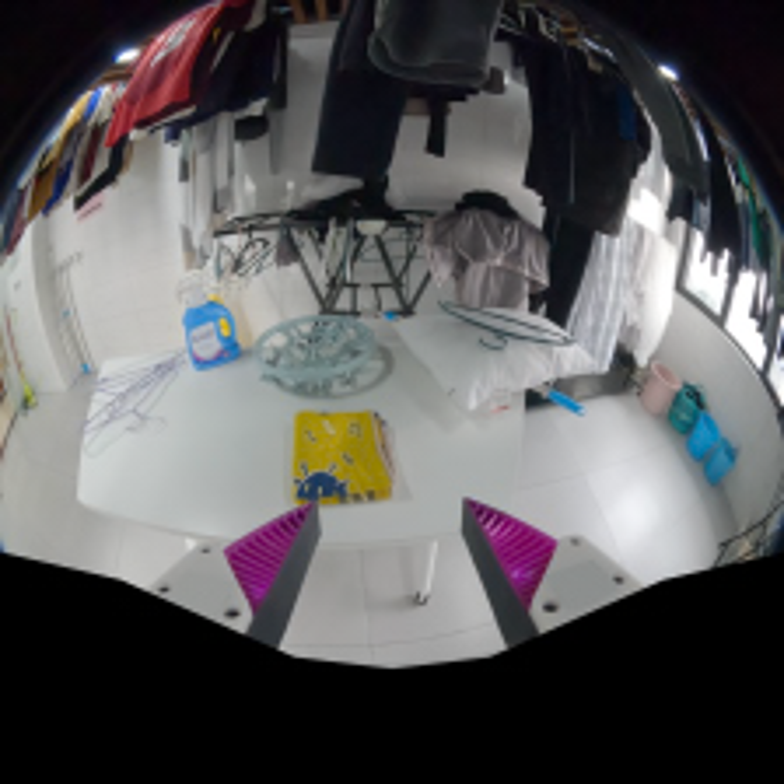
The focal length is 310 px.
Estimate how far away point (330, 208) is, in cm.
123.6
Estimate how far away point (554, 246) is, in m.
1.222
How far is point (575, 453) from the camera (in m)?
1.635
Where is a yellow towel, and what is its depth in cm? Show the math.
Location: (337, 460)
Endpoints: (295, 458), (386, 458)
Size in the image = 386 - 295 = 91 px
Real size: about 16.5 cm
Distance = focal length * real size / size in the image = 310 * 16.5 / 91 = 56.2 cm
